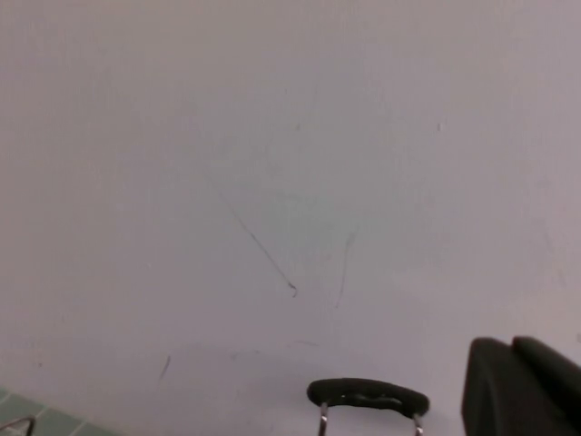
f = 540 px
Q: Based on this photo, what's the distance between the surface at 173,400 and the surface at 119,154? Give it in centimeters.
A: Approx. 23.4 centimeters.
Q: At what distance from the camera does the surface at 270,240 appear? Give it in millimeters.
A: Approx. 426 millimeters.
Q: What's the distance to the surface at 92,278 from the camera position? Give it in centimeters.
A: Approx. 51.2 centimeters.
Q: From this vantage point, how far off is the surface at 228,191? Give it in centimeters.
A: Approx. 42.6 centimeters.
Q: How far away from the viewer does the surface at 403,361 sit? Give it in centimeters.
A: Approx. 41.5 centimeters.
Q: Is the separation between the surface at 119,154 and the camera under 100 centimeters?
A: Yes.
